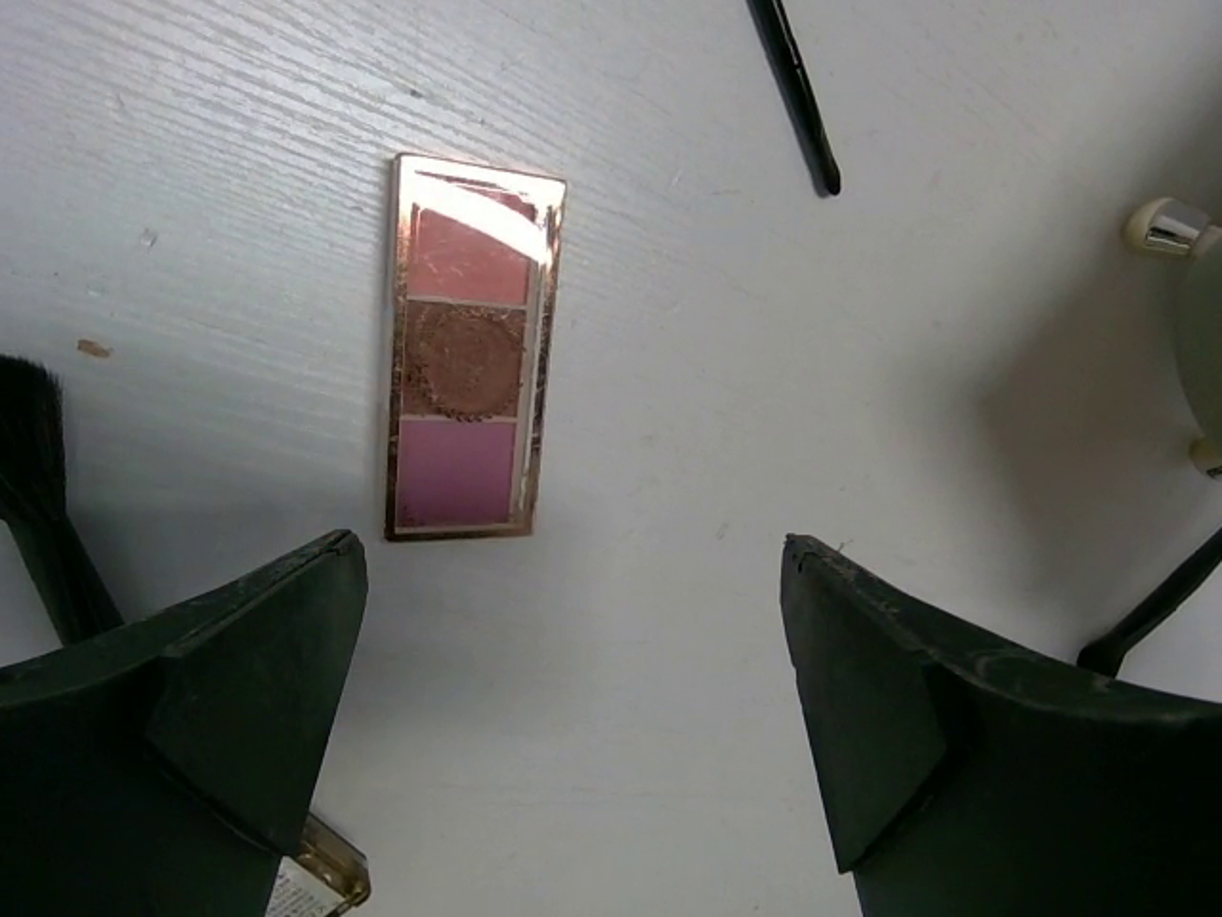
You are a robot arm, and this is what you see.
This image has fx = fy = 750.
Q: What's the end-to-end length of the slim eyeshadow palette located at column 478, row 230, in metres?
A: 0.107 m
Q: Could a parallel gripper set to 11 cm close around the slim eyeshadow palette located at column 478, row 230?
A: yes
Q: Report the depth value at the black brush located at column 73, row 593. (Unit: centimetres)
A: 18.0 cm
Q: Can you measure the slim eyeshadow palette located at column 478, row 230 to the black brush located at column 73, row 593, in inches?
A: 5.4 in
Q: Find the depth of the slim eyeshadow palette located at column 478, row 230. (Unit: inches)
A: 8.2 in
